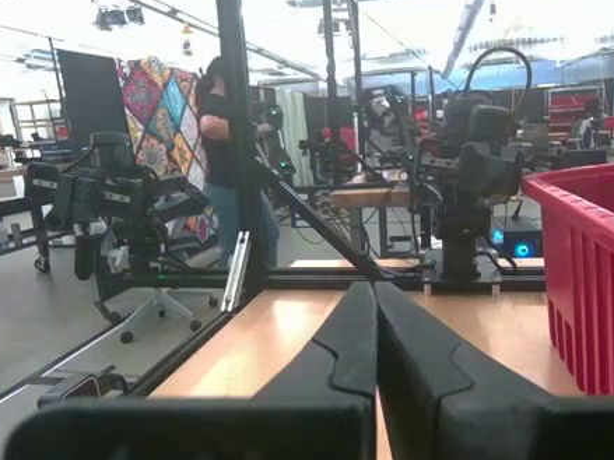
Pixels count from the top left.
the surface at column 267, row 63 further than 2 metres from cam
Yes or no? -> Yes.
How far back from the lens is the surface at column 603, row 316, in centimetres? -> The depth is 32.9 centimetres.
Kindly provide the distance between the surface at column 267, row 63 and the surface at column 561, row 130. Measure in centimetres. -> 359.5 centimetres or so.
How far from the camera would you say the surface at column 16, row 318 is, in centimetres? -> About 332.1 centimetres from the camera.
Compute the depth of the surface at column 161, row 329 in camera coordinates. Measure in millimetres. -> Maybe 2883 millimetres.
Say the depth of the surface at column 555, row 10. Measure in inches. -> Somewhere near 206.3 inches.
